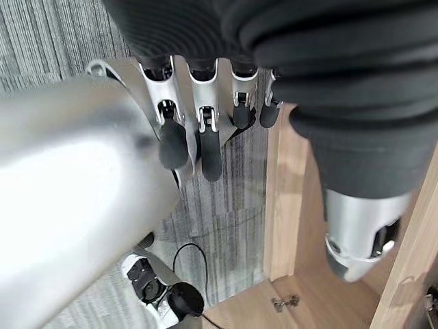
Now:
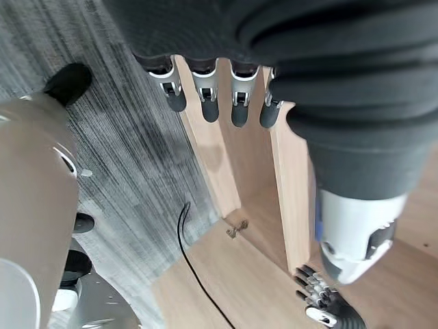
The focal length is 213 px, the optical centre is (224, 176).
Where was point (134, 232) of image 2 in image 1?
[180, 263]
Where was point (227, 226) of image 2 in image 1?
[273, 293]
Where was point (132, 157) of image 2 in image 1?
[211, 190]
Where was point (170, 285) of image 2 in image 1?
out of view
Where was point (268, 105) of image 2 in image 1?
on the gripper
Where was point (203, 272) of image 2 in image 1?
out of view
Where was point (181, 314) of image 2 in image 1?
out of view
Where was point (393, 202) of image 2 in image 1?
on the gripper
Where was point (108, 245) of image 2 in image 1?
hidden
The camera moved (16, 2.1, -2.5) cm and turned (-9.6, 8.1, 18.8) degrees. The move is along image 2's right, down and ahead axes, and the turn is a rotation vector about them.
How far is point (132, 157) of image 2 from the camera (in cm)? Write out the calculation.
In image 1: (211, 190)
Lens distortion: small
Without the rotation = (211, 190) rotated by (9.6, -8.1, -18.8) degrees = (180, 163)
Parallax in x = 180 - 132 = 48 px
Pixels from centre = 180 - 224 = -44 px
Depth = (focal length * move right - pixels from centre * move ahead) / parallax = (213 * 16 - (-44) * (-2.5)) / 48 = (3408 - 110) / 48 = 3298 / 48 = 68.7 cm
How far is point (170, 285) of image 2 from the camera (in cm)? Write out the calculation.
In image 1: out of view, so can't triangulate
Depth by eye: about 84.5 cm
